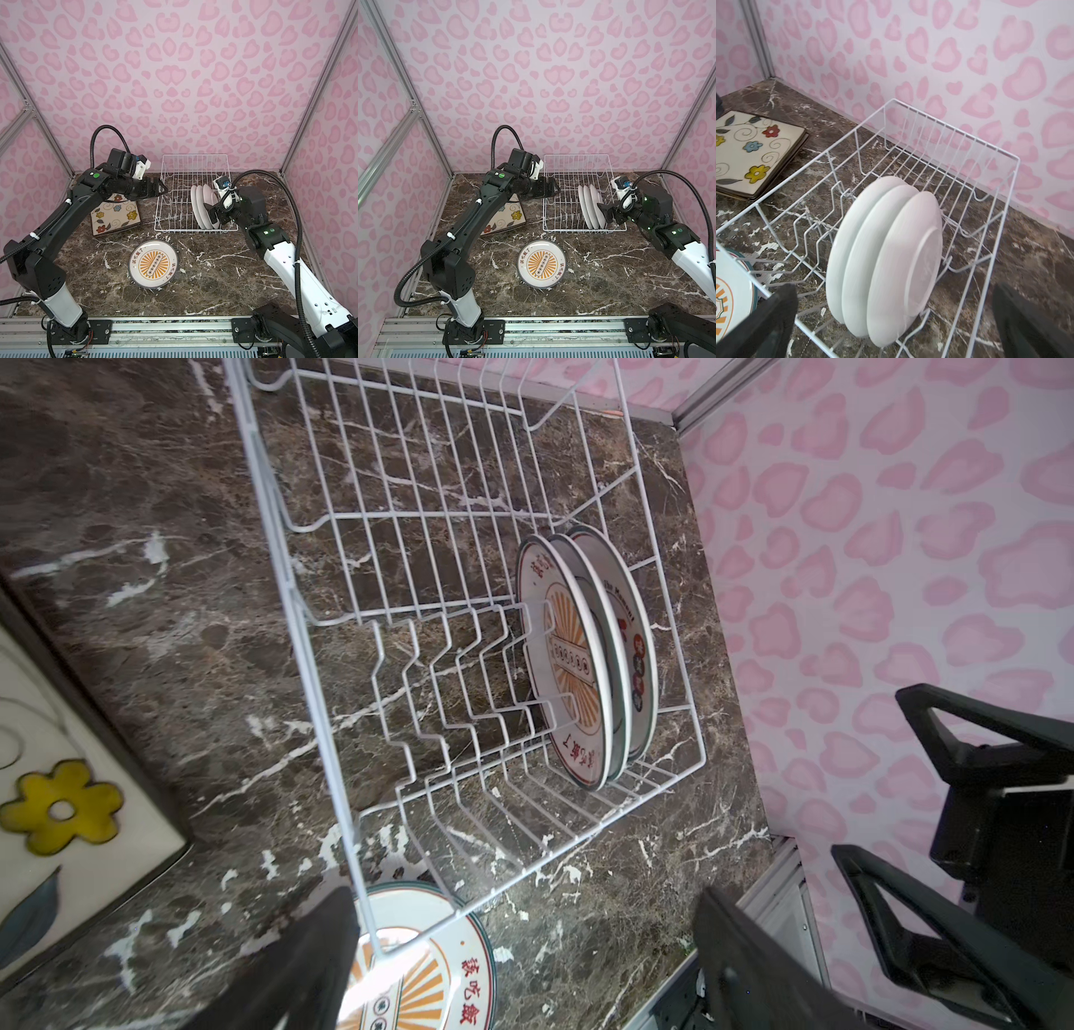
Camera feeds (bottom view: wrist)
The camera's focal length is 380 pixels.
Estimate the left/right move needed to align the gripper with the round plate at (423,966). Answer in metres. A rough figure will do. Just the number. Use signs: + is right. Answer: -0.09
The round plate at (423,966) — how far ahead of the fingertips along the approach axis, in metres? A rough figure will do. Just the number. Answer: 0.12
